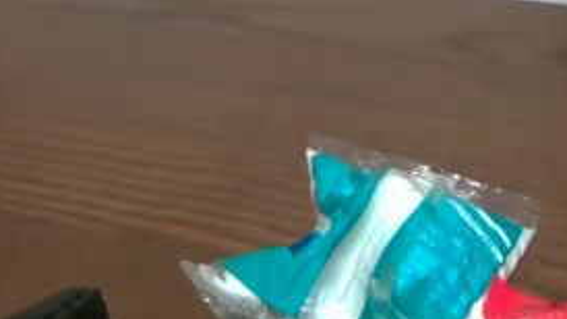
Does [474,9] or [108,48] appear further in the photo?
[474,9]

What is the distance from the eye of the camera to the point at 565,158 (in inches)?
15.23

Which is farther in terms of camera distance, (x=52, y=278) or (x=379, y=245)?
(x=52, y=278)

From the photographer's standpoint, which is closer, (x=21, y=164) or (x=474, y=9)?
(x=21, y=164)

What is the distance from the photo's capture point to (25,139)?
1.408ft

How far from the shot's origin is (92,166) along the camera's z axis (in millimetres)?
404

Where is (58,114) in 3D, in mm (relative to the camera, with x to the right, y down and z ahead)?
(-134, -29, 448)

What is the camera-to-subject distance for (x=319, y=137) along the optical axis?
0.418 metres

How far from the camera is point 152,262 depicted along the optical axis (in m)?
0.344

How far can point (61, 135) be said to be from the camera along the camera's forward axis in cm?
42.9

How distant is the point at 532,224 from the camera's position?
0.336 m

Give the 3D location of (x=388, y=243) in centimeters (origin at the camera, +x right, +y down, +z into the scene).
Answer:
(4.2, 3.3, 27.0)

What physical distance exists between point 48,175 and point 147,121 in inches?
2.60

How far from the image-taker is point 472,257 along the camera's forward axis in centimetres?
28.6

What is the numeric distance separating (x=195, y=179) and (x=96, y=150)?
0.065 meters

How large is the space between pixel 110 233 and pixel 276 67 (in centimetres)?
17.9

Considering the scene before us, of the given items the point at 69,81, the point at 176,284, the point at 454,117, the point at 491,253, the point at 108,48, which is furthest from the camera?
the point at 108,48

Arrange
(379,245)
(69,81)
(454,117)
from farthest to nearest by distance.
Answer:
(69,81)
(454,117)
(379,245)

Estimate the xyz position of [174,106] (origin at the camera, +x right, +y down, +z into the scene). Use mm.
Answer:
(-67, -35, 452)

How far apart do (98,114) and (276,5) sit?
19.1cm

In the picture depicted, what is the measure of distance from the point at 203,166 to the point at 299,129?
6.3cm

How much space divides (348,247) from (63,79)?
0.964 feet

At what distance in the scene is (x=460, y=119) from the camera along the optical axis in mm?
425
